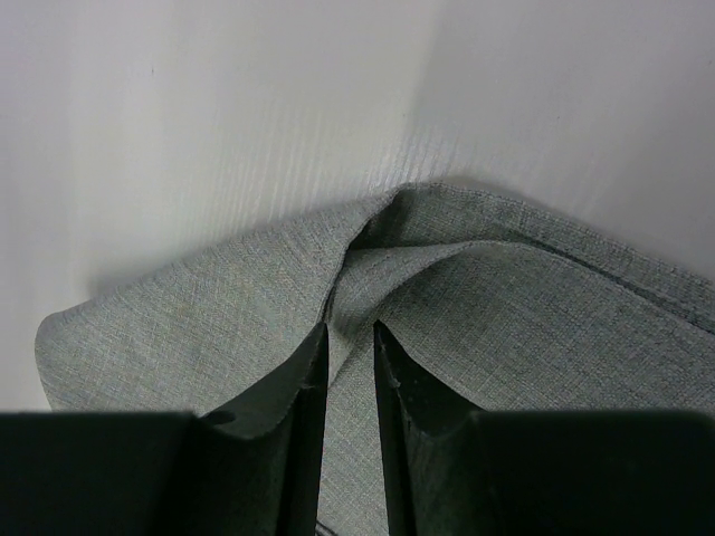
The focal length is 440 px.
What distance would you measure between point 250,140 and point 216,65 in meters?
0.034

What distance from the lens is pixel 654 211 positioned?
0.114 meters

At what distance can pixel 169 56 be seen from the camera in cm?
18.5

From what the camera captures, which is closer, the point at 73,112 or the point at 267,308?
the point at 267,308

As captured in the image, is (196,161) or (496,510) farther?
(196,161)

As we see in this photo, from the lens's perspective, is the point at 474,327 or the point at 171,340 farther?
the point at 171,340

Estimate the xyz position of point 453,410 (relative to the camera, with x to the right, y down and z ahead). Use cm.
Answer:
(1.7, 2.4, 7.5)

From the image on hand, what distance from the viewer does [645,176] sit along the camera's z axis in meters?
0.113

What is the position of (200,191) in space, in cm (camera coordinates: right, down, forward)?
(-6.8, -3.4, 19.3)

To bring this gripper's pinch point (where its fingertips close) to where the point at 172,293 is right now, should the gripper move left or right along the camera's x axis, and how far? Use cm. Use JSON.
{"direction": "left", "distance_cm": 8.1}

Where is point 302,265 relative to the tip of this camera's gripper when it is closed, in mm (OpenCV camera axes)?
(-17, -22, 9)

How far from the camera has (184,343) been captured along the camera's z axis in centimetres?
21.0

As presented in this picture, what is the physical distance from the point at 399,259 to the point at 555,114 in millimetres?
60

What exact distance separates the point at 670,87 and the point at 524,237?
0.166 feet

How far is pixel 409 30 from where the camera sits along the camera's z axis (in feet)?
0.440

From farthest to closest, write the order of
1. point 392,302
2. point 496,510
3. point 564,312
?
point 392,302 > point 564,312 > point 496,510

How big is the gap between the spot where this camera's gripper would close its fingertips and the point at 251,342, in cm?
6.6

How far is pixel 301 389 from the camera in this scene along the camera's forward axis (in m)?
0.088

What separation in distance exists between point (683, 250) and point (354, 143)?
0.102m

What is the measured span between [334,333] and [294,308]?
2.2 cm

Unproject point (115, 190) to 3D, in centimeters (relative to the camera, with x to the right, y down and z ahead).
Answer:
(-12.3, -4.1, 22.3)

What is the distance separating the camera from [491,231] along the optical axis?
5.33 inches

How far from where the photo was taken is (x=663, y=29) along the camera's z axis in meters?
0.105

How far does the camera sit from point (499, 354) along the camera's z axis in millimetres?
141

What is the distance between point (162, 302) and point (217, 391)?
5.2 cm

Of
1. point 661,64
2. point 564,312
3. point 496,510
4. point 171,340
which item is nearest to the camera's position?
point 496,510

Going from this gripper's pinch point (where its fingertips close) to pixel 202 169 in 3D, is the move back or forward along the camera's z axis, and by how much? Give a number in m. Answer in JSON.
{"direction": "forward", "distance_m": 0.040}
